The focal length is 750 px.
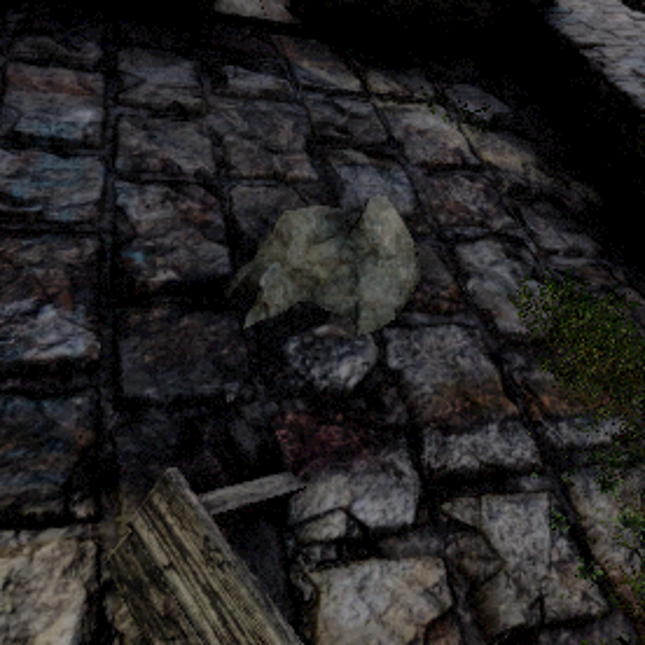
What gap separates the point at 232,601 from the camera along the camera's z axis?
376 centimetres

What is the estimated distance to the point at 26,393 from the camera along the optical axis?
15.2 ft

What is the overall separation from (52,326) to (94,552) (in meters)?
1.48

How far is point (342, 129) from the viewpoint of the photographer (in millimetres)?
7456

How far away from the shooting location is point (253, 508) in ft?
14.5

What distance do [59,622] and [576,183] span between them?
20.8 feet

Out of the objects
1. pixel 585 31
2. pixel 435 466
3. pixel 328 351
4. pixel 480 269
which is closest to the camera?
pixel 435 466

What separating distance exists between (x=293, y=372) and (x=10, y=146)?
2976mm

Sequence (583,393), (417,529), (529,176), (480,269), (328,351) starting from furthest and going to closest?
1. (529,176)
2. (480,269)
3. (583,393)
4. (328,351)
5. (417,529)

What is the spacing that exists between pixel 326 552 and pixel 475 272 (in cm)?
286

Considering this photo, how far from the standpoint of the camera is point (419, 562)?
183 inches

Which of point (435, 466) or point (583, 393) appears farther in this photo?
point (583, 393)

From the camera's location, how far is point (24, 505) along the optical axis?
4.25 metres

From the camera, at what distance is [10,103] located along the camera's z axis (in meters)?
6.30

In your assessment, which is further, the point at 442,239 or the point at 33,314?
the point at 442,239

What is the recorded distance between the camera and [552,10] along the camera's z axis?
29.8 feet

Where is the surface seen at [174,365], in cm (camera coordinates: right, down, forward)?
(-95, 23, 503)

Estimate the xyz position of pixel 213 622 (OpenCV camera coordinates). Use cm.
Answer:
(-48, 130, 381)

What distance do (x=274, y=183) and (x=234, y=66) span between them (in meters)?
2.01

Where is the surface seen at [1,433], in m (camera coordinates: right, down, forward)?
(-1.77, 0.56, 4.45)

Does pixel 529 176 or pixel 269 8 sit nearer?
pixel 529 176

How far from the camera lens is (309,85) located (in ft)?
25.9

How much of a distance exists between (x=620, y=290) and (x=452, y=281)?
172 cm
